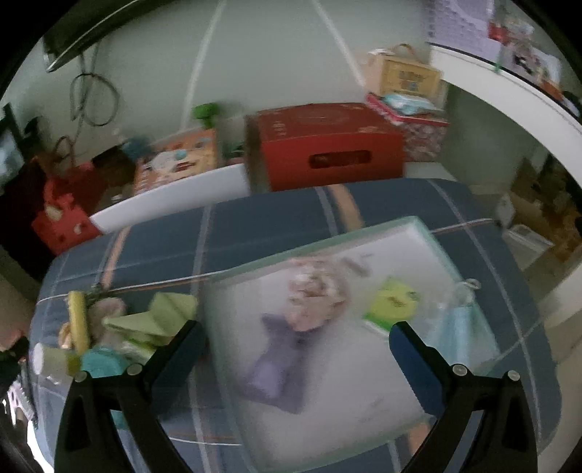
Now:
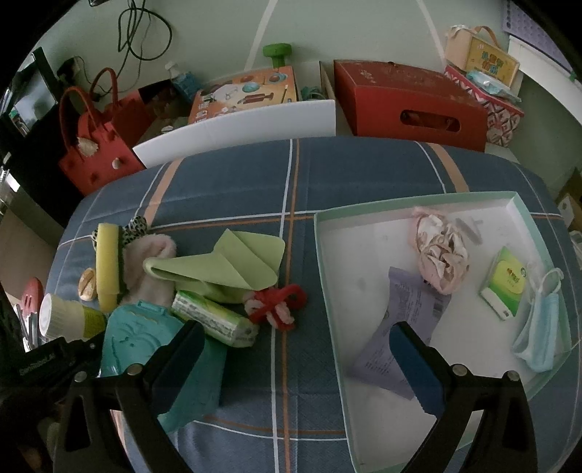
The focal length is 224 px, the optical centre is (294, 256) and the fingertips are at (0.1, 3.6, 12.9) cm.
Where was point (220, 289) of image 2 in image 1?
[154, 337]
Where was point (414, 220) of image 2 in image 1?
[295, 269]
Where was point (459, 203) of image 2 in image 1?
[346, 243]
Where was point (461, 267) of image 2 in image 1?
[321, 306]
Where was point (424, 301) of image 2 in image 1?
[287, 337]
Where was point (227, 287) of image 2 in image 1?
[158, 336]
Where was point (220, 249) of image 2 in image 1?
[153, 307]
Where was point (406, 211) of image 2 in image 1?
[288, 262]
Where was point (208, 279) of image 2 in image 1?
[142, 330]
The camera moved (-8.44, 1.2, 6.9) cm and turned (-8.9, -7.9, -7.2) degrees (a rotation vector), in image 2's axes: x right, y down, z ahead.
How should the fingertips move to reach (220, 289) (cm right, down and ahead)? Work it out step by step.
In image 1: (154, 337)
Lens distortion: too large to triangulate
Depth ~ 19.5 cm
Right of the camera ~ -6.8 cm
Down from the camera ~ 3.0 cm
Offset = (right, down, depth) - fingertips = (-6.8, 3.0, 19.5) - (0.1, 3.6, 12.9) = (-6.9, -0.6, 6.6) cm
Would closing now pinch that exact spot? no
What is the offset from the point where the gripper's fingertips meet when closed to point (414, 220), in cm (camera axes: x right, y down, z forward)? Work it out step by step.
In image 1: (295, 269)
Lens distortion: too large to triangulate
Depth ~ 20.5 cm
Right of the camera ~ 12.4 cm
Down from the camera ~ -3.7 cm
Offset = (right, down, depth) - fingertips = (12.4, -3.7, 20.5) - (0.1, 3.6, 12.9) = (12.3, -7.3, 7.6) cm
Would closing now pinch that exact spot? no
